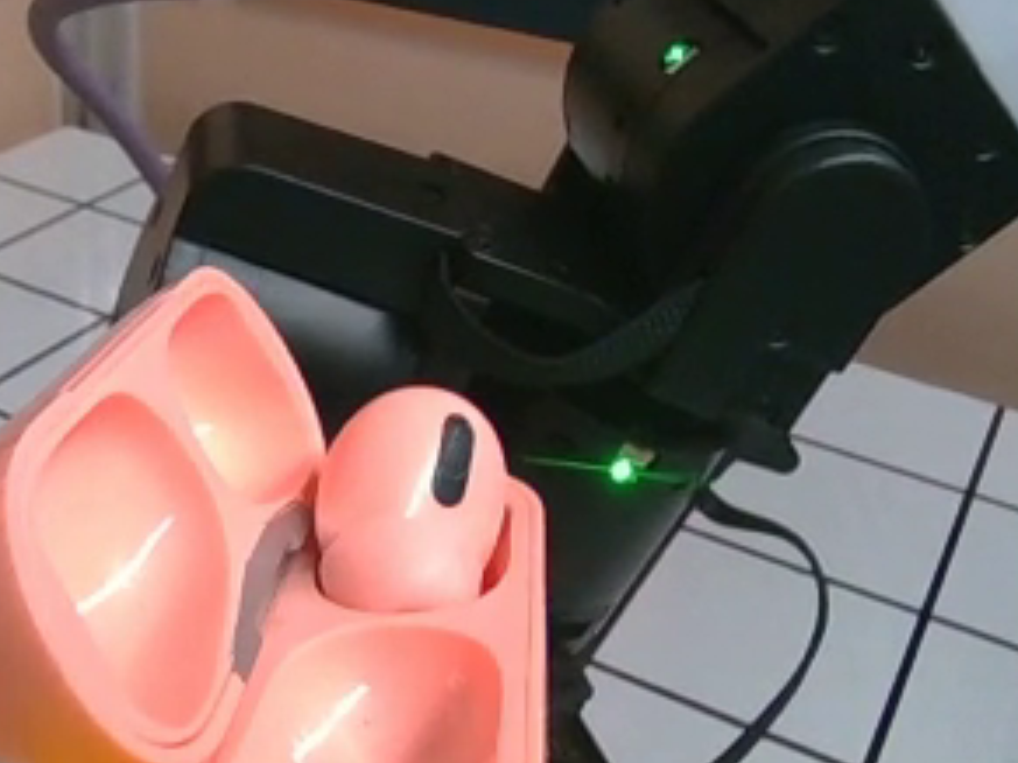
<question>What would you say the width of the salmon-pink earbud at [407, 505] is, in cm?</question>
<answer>1.5 centimetres</answer>
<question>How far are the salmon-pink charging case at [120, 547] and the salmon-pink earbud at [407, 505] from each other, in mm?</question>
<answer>24 millimetres</answer>
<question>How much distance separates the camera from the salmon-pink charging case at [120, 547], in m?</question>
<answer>0.089 metres</answer>
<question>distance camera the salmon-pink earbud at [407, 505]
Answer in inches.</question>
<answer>4.1 inches</answer>
